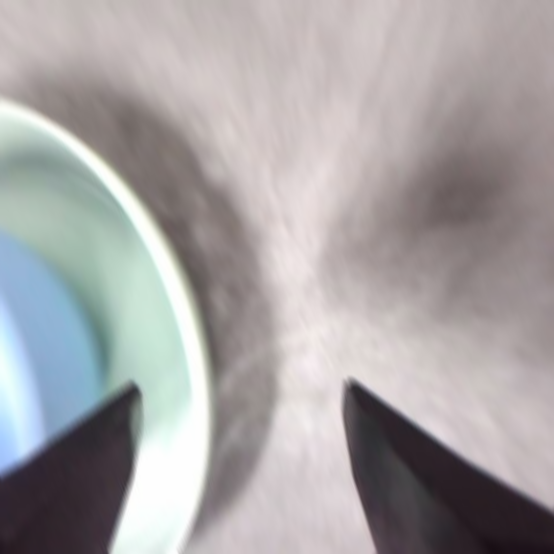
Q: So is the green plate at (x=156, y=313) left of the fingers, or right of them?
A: left
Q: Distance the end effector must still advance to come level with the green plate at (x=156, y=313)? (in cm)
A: 4.9 centimetres
